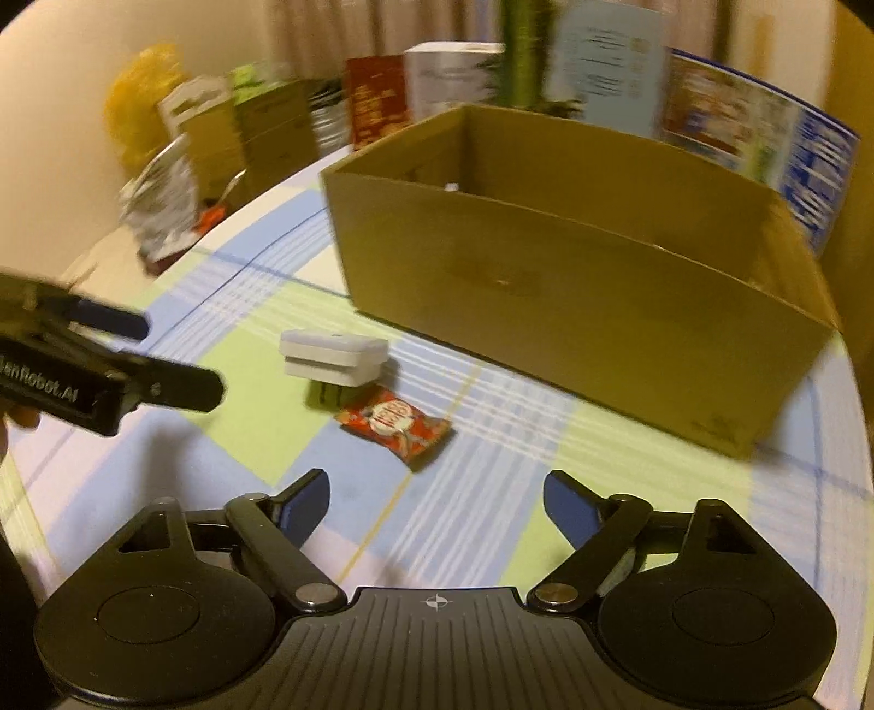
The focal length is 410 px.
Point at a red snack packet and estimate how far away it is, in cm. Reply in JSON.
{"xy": [381, 418], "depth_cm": 24.8}
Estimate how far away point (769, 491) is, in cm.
20.7
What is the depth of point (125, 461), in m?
0.243
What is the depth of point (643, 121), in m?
0.372
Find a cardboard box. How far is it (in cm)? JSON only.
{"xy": [614, 267], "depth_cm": 18.7}
